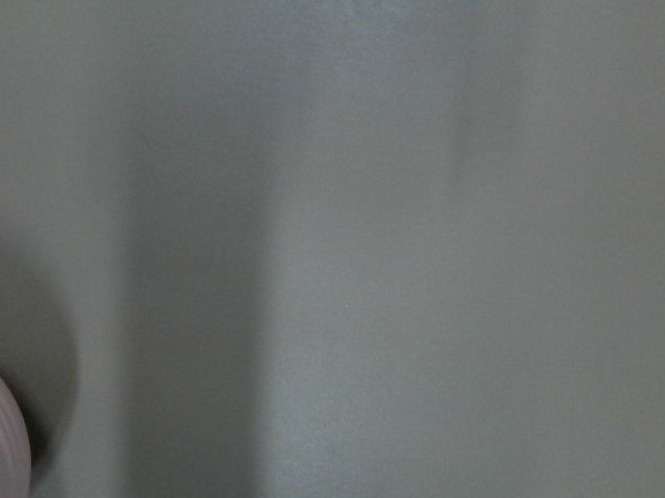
How far does point (421, 332) lie from the point of view of this shot? In inches, please.
13.8
How far does point (16, 195) lie from the point of view of this shot? In inches, please.
13.7
How far does point (439, 140) lie from the point of view of this shot? In inches, please.
13.4
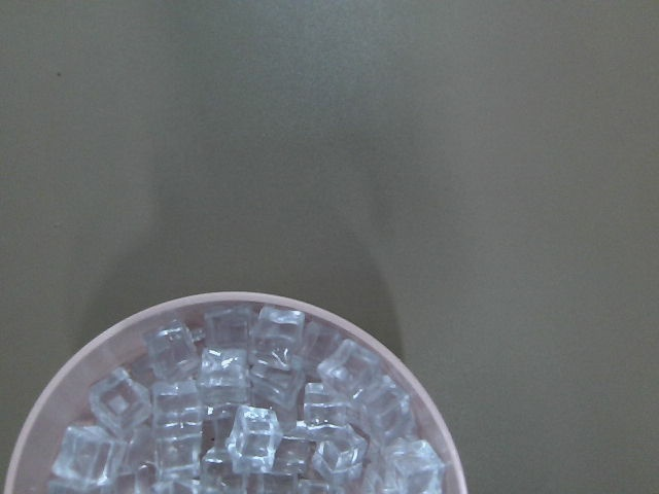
How far does point (301, 413) lie from the point of view of this shot? In inches, please.
9.7
How far does point (105, 215) lie from the point of view of this shot? In inches, please.
11.9
How far does point (280, 157) lie from the point of view of this shot? In inches, please.
11.8
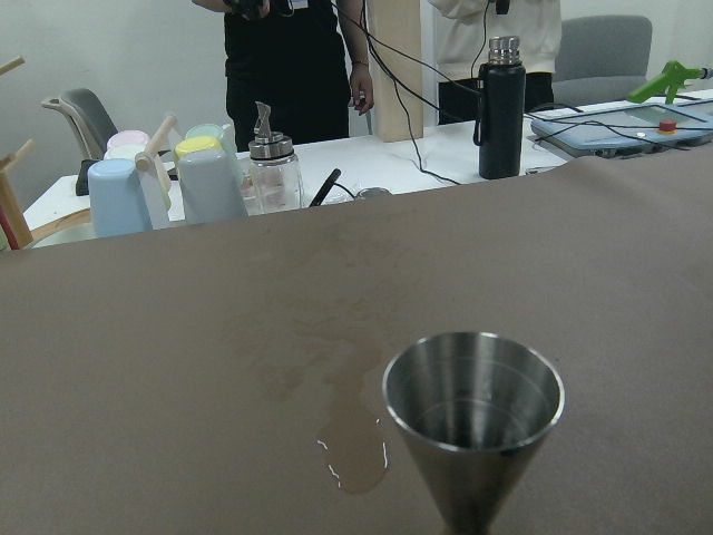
How far does point (435, 458) lie from the point of view of this shot? In inches, please.
6.6
How far does point (586, 461) lie from the point of view of this shot? In inches, please.
9.8
How far does point (306, 90) lie from the point of view of this shot? In inches, please.
58.9
